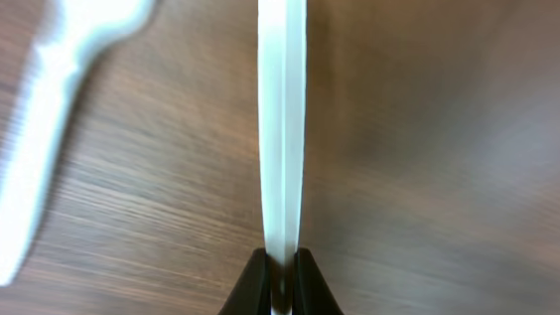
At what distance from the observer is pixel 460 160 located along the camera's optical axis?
12.2cm

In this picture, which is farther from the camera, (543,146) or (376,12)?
(543,146)

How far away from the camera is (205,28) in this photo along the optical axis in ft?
0.328

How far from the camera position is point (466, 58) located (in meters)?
0.107

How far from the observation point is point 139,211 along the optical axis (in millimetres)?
125

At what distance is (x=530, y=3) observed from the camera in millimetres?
101

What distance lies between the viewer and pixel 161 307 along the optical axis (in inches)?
5.72

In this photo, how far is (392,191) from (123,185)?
0.103 metres

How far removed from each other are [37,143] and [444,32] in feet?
0.471

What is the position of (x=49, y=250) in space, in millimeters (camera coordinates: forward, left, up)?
(131, 93, -38)

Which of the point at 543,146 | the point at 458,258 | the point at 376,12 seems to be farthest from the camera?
the point at 458,258

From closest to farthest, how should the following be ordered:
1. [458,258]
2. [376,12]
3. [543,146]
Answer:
1. [376,12]
2. [543,146]
3. [458,258]

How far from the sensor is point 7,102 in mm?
107

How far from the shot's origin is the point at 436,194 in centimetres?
12.8

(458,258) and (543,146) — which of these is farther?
(458,258)

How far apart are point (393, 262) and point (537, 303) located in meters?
0.081

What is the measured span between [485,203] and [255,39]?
11.2 cm

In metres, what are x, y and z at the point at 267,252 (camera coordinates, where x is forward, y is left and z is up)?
(0.089, 0.003, -0.026)

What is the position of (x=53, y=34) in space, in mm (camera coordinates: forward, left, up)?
(99, 70, 38)

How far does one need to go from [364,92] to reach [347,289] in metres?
0.089

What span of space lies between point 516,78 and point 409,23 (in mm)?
45

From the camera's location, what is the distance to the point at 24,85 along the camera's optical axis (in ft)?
0.343

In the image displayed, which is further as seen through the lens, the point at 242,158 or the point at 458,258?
the point at 458,258
